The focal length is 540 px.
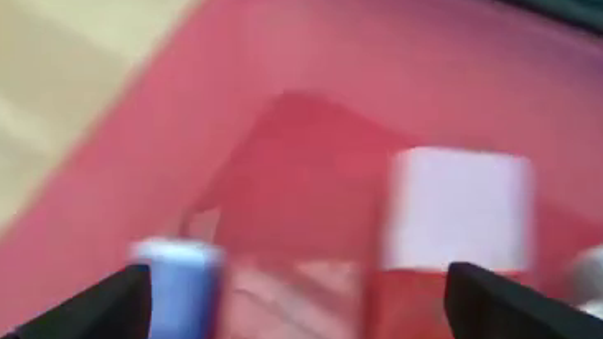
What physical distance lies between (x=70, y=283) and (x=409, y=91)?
14.1 centimetres

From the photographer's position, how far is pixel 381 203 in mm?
208

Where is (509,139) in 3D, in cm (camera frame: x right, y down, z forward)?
(7.5, -1.1, 20.2)

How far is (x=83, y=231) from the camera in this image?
15.9 centimetres

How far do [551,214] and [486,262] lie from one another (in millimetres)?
52

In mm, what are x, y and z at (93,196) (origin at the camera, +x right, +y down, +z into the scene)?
(-63, 8, 158)

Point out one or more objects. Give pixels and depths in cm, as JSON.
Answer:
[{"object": "red tray", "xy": [275, 4], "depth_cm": 19.5}]

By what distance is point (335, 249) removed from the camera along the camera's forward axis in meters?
0.200

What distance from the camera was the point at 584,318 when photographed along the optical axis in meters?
0.082

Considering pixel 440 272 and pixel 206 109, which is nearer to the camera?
pixel 440 272

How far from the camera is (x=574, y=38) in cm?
15.7

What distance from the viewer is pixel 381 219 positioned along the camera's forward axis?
20.5 centimetres

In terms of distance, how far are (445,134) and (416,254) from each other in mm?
64

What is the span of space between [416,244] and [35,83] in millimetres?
189

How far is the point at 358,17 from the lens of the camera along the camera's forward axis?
191 mm

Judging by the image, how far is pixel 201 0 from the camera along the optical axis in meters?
0.170

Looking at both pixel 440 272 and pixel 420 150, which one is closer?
pixel 440 272

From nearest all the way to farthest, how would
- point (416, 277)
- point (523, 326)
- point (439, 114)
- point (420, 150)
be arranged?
point (523, 326) → point (416, 277) → point (420, 150) → point (439, 114)
